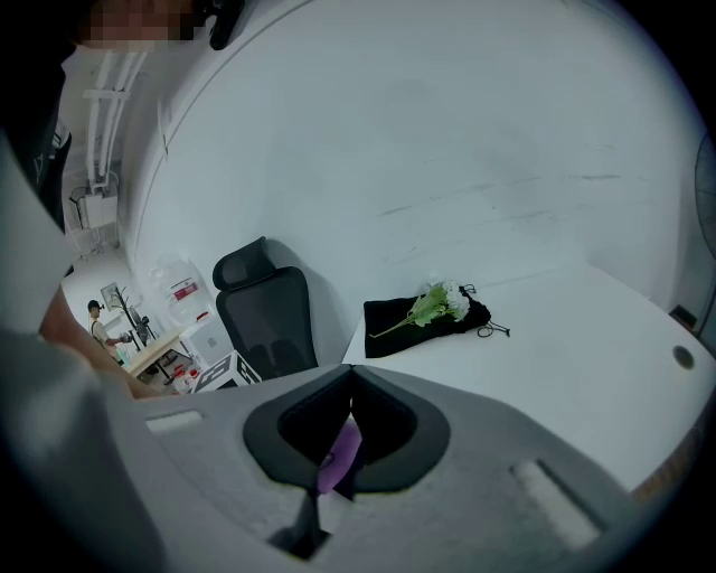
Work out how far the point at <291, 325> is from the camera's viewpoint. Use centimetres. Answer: 64.3
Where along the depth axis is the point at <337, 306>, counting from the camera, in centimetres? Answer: 68.1
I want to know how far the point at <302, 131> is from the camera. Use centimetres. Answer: 43.3
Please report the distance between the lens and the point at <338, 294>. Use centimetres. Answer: 65.7
